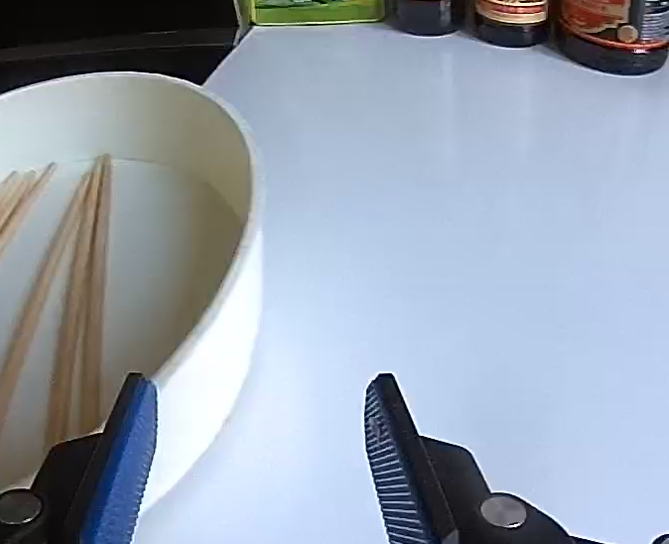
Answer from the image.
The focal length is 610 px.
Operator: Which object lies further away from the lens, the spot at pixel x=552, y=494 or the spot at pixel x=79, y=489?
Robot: The spot at pixel x=552, y=494
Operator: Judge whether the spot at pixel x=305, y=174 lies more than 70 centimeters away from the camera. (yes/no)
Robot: No
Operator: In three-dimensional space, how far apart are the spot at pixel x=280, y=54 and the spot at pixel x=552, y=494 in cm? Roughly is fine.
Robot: 41 centimeters
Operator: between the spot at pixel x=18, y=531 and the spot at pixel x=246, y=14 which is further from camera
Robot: The spot at pixel x=246, y=14
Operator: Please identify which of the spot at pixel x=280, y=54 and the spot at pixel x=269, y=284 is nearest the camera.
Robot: The spot at pixel x=269, y=284
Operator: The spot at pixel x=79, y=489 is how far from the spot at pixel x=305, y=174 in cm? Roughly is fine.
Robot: 31 centimeters
